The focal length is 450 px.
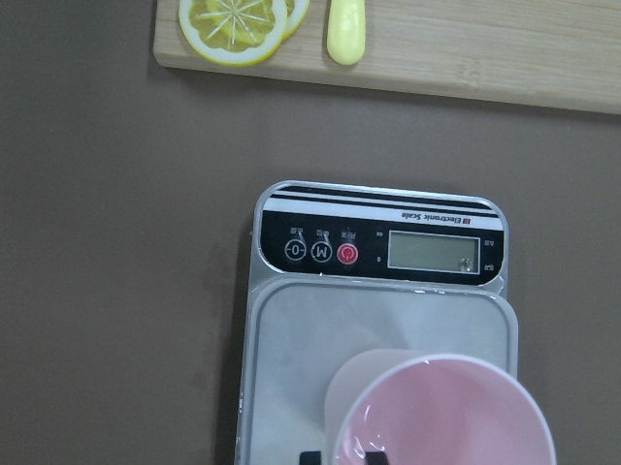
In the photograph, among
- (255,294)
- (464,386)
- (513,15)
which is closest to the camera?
(464,386)

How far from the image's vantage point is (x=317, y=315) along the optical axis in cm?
23.0

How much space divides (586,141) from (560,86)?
44 millimetres

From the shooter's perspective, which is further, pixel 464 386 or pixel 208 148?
pixel 208 148

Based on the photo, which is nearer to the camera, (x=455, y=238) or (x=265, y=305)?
(x=265, y=305)

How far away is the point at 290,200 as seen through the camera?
25.0cm

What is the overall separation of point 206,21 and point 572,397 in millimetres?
316

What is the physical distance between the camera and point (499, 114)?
292 mm

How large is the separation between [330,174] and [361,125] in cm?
3.7

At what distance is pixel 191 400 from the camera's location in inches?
10.04

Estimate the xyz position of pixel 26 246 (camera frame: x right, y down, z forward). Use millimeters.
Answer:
(-159, 6, 251)

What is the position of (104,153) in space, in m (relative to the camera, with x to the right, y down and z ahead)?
(-0.119, -0.047, 0.260)

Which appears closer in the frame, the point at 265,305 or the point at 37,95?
the point at 265,305

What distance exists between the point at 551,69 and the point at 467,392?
0.206 m

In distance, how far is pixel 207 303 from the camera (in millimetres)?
260

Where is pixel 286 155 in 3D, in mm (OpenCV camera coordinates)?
(-15, -48, 273)

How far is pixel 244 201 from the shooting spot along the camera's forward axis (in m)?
0.267

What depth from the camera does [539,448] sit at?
0.626 ft

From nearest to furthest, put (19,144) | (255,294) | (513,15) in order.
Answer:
(255,294) < (19,144) < (513,15)

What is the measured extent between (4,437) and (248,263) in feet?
0.529

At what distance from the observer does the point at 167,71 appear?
0.879ft

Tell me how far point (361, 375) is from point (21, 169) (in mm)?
218

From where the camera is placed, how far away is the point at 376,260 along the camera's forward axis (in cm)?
25.3
